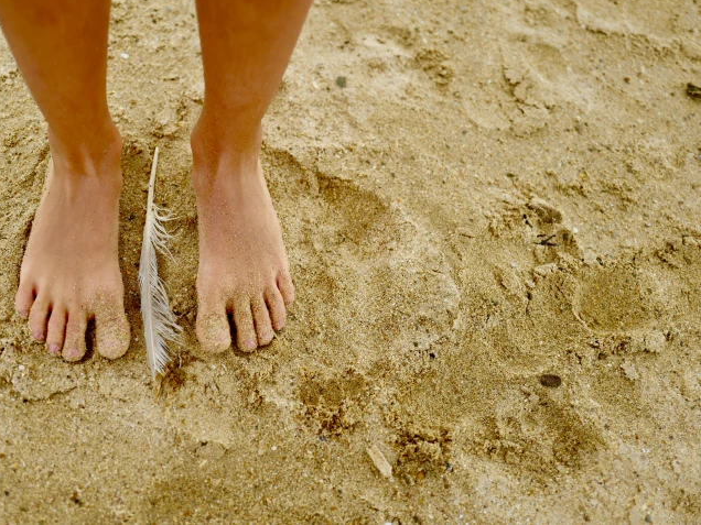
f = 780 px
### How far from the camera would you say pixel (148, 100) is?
79.5 cm

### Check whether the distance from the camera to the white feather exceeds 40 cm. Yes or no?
Yes

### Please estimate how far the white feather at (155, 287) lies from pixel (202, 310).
4.8 cm

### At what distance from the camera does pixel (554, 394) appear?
65.9 cm

